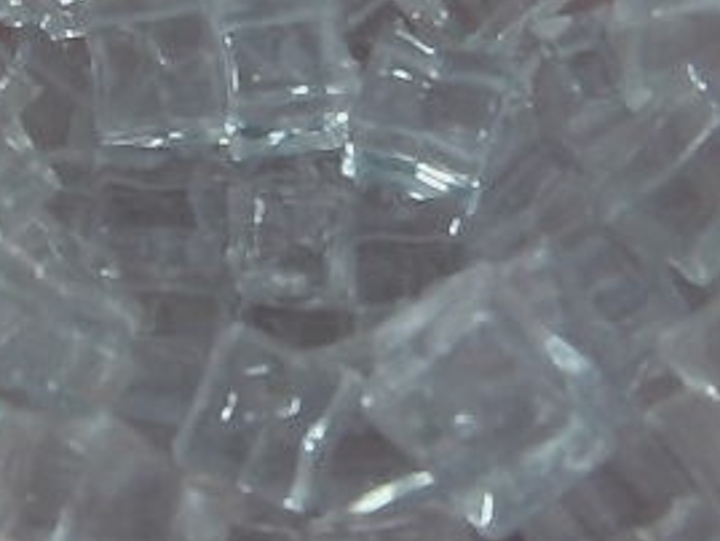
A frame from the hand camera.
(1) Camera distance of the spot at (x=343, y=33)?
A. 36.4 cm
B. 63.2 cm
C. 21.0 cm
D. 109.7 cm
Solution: C
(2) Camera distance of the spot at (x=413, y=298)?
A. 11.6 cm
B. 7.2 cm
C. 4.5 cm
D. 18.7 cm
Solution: D
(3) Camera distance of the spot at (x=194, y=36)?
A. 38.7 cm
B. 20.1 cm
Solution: B
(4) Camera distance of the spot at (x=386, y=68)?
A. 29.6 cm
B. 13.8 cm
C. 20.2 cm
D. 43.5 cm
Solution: C
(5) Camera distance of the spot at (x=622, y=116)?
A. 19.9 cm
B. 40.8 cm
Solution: A
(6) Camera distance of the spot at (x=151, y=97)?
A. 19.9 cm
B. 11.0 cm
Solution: A
